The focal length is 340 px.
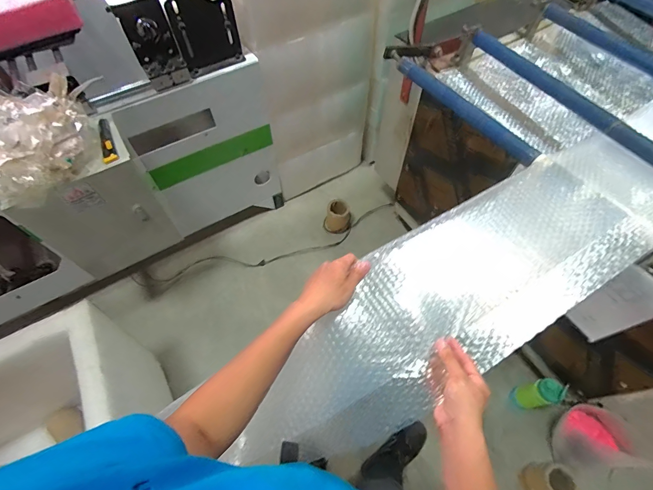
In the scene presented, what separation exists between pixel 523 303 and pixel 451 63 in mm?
734

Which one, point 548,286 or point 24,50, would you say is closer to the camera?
point 548,286

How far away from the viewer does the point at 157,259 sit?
1.425m

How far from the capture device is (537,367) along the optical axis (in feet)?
3.853

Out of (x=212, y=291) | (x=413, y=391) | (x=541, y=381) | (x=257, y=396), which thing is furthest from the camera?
(x=212, y=291)

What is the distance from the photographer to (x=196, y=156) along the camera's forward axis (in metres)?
1.222

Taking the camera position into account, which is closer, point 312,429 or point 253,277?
point 312,429

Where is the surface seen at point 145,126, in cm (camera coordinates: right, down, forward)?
(-54.0, -35.5, 103.1)

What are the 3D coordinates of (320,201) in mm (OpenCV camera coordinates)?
(-29, -208, 1662)

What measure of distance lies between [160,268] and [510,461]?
58.01 inches

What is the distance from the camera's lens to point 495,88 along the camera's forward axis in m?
0.909

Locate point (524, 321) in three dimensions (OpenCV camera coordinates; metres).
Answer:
(0.287, 0.110, 0.499)

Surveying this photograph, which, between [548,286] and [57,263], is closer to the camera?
[548,286]

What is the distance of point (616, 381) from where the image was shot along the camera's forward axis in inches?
35.77

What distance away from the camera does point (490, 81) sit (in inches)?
36.18

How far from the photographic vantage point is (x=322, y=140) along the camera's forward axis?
1.505 metres

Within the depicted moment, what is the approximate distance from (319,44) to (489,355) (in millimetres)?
1084

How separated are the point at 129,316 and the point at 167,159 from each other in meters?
0.685

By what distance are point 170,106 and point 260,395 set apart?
92.7 centimetres

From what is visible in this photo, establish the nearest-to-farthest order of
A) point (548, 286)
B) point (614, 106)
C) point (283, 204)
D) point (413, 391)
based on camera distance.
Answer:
point (413, 391), point (548, 286), point (614, 106), point (283, 204)

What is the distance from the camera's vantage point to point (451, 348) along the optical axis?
48.4 cm

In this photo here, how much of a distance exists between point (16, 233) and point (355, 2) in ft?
4.242

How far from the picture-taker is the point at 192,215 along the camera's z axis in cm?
139.7
